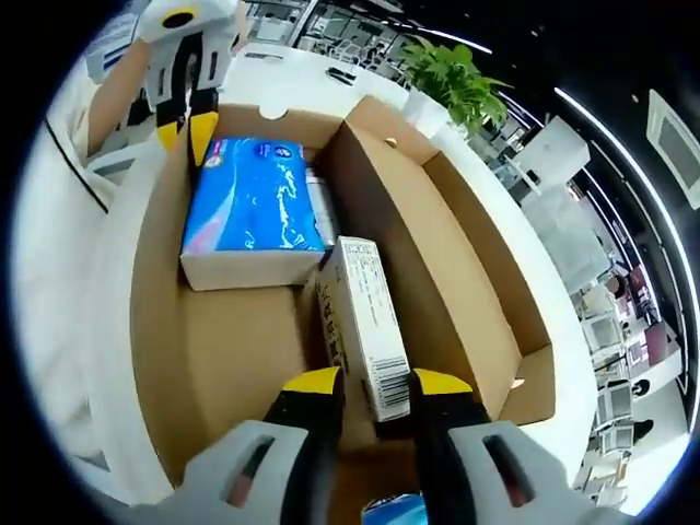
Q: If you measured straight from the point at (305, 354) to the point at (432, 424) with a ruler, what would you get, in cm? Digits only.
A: 12.1
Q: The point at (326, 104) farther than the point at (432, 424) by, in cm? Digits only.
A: 38.2
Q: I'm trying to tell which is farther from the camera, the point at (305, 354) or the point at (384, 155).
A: point at (384, 155)
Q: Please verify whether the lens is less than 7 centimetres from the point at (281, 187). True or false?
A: False
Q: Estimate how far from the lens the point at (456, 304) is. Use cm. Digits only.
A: 14.3
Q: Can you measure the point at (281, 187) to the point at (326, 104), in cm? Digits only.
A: 43.7
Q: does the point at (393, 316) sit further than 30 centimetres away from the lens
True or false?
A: False
